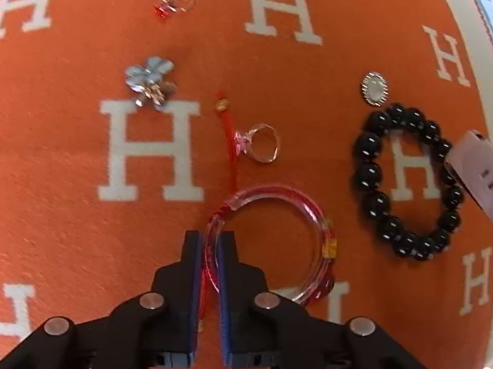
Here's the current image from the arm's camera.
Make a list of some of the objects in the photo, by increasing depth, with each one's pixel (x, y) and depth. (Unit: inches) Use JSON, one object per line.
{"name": "blue flower hair clip", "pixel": [147, 80], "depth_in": 5.1}
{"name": "black bead bracelet", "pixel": [366, 178], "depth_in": 5.5}
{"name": "silver ring", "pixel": [375, 88], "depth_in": 6.2}

